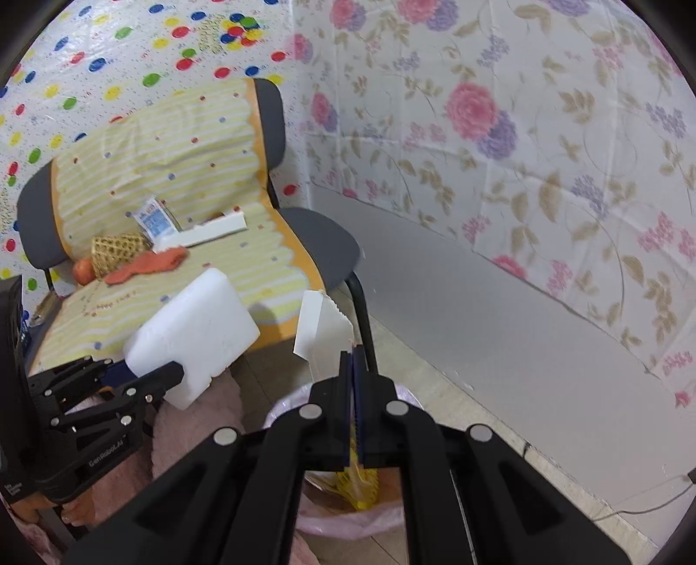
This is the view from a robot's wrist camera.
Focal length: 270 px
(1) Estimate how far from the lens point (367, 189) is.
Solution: 67.8 centimetres
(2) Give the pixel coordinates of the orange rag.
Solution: (148, 267)
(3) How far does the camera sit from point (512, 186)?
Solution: 36.0 centimetres
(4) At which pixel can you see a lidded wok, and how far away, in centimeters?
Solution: not in this picture
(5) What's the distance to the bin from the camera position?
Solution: 28.9 centimetres
